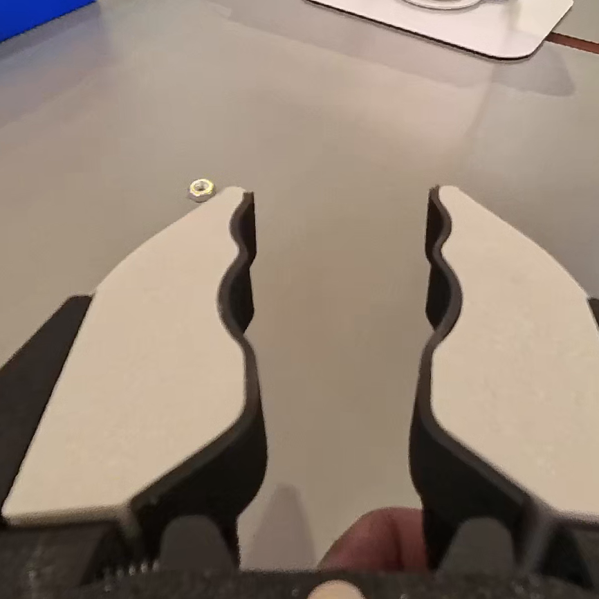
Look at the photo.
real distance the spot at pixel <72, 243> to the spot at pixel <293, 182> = 12cm
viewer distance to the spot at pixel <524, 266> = 10cm
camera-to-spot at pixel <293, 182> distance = 32cm
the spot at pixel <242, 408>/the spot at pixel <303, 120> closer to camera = the spot at pixel <242, 408>
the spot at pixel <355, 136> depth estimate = 35cm
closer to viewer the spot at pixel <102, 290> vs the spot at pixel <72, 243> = the spot at pixel <102, 290>
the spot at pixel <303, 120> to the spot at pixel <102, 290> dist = 30cm
